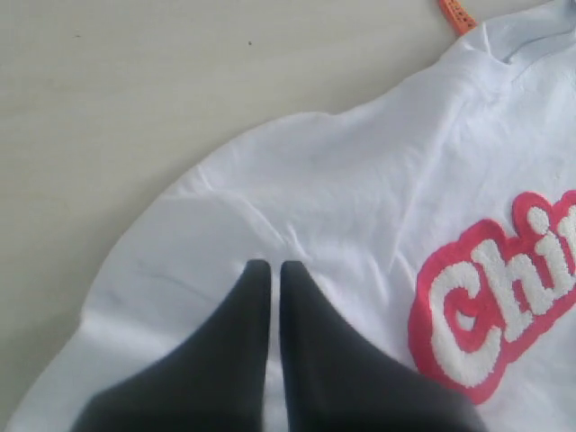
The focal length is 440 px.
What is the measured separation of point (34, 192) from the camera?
172 mm

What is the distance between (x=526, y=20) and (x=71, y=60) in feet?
0.889

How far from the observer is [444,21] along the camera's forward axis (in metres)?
0.278

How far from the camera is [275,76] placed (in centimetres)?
22.3

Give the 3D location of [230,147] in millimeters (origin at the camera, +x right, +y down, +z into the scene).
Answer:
(-26, -22, 202)

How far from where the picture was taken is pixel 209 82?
0.207m

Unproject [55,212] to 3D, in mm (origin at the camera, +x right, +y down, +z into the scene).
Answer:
(-90, 7, 174)

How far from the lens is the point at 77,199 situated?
17.8cm

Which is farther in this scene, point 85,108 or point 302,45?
point 302,45

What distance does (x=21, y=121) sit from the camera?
0.567 ft

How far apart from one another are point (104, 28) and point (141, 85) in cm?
2.7

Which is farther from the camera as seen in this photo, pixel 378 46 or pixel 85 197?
pixel 378 46

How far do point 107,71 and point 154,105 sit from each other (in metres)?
0.023

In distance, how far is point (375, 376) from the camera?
2.70 inches

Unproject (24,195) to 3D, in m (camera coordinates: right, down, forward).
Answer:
(-0.100, 0.000, 0.170)

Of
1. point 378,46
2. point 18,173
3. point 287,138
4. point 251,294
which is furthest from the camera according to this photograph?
point 378,46

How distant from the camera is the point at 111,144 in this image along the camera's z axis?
185 mm

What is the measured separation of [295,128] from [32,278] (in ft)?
0.420

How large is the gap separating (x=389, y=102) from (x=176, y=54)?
112 millimetres

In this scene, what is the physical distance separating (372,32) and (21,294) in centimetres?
21.3

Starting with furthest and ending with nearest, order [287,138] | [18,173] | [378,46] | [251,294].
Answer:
1. [378,46]
2. [287,138]
3. [18,173]
4. [251,294]

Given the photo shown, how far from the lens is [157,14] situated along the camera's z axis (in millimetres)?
201
